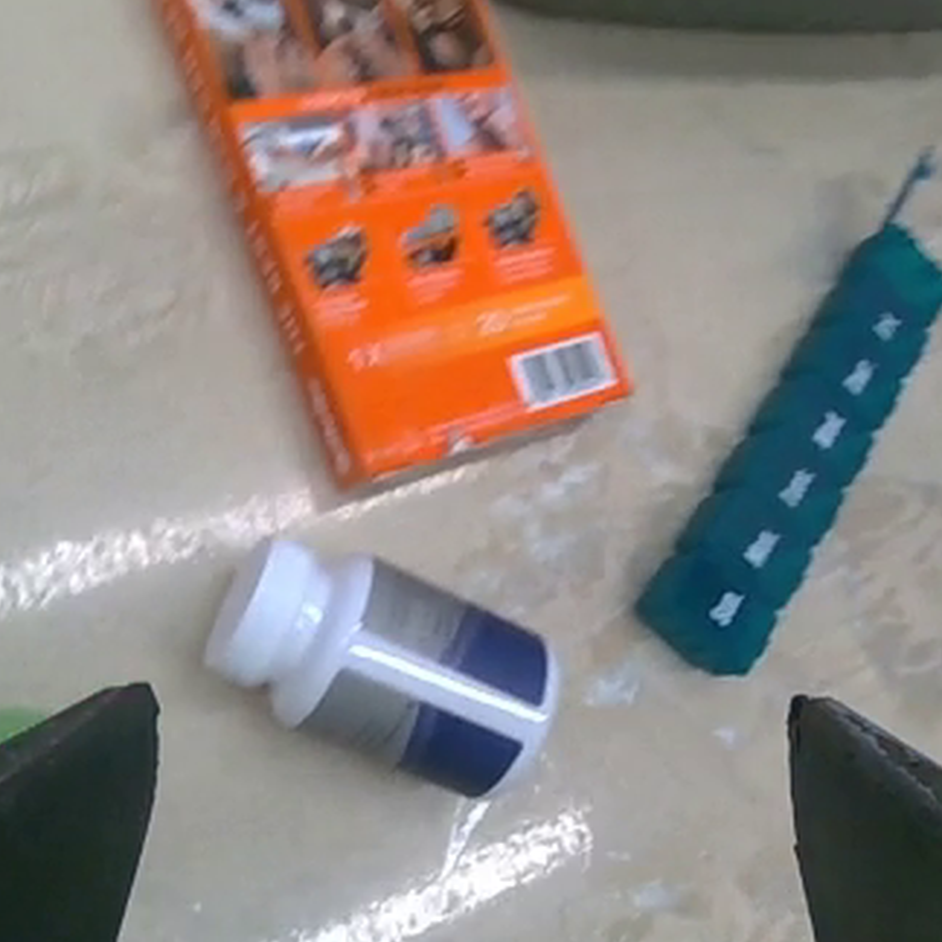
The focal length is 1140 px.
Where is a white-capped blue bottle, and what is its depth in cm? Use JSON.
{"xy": [379, 670], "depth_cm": 28.6}
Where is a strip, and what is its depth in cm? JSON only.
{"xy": [798, 455], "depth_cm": 40.0}
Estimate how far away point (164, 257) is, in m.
0.331
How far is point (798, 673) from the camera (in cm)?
41.2
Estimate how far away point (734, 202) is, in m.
0.441
